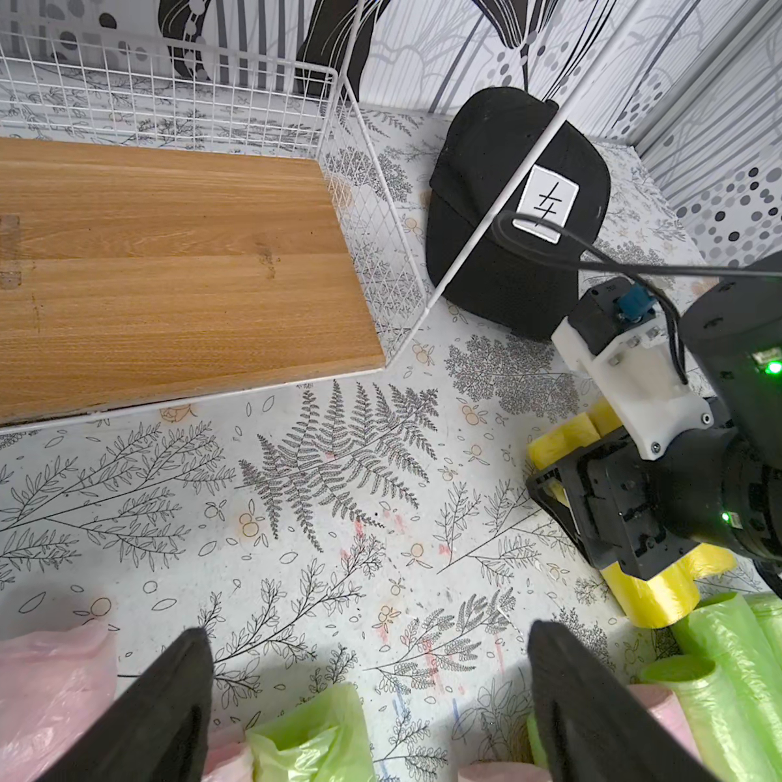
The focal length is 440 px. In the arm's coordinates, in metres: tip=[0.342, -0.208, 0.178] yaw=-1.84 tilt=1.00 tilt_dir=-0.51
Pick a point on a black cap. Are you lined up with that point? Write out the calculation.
Black cap: at (509, 289)
Where the gripper would land if lowered straight down: (259, 644)
Gap right in the picture ≈ 0.184 m
Gap up in the picture ≈ 0.256 m
Picture right, in the arm's axes = (cos(yaw), sin(yaw)) = (cos(-1.84), sin(-1.84)) = (-0.266, -0.964)
Picture up, in the arm's axes = (-sin(yaw), cos(yaw)) = (0.964, -0.266)
Move = gap right × picture right + gap up × picture up = 0.184 × (-0.266, -0.964) + 0.256 × (0.964, -0.266) = (0.198, -0.245) m
Goal = tip + move = (0.342, -0.208) + (0.198, -0.245) = (0.540, -0.453) m
Length of the move = √(0.198² + (-0.245)²) = 0.315 m
Lined up (within 0.02 m)? 0.315 ≥ 0.02, so no
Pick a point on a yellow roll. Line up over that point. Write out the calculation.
Yellow roll: at (656, 601)
Where the gripper would land if lowered straight down: (259, 644)
Gap right in the picture ≈ 0.248 m
Gap up in the picture ≈ 0.023 m
Picture right, in the arm's axes = (cos(yaw), sin(yaw)) = (cos(-1.84), sin(-1.84)) = (-0.266, -0.964)
Picture up, in the arm's axes = (-sin(yaw), cos(yaw)) = (0.964, -0.266)
Move = gap right × picture right + gap up × picture up = 0.248 × (-0.266, -0.964) + 0.023 × (0.964, -0.266) = (-0.044, -0.245) m
Goal = tip + move = (0.342, -0.208) + (-0.044, -0.245) = (0.298, -0.453) m
Length of the move = √((-0.044)² + (-0.245)²) = 0.249 m
Lined up before the move (within 0.02 m)? 0.249 ≥ 0.02, so no
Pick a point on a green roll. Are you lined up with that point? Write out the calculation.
Green roll: at (739, 756)
Where the gripper would land if lowered straight down: (259, 644)
Gap right in the picture ≈ 0.274 m
Gap up in the picture ≈ -0.055 m
Picture right, in the arm's axes = (cos(yaw), sin(yaw)) = (cos(-1.84), sin(-1.84)) = (-0.266, -0.964)
Picture up, in the arm's axes = (-sin(yaw), cos(yaw)) = (0.964, -0.266)
Move = gap right × picture right + gap up × picture up = 0.274 × (-0.266, -0.964) + (-0.055) × (0.964, -0.266) = (-0.126, -0.250) m
Goal = tip + move = (0.342, -0.208) + (-0.126, -0.250) = (0.216, -0.458) m
Length of the move = √((-0.126)² + (-0.250)²) = 0.280 m
Lined up (within 0.02 m)? 0.280 ≥ 0.02, so no
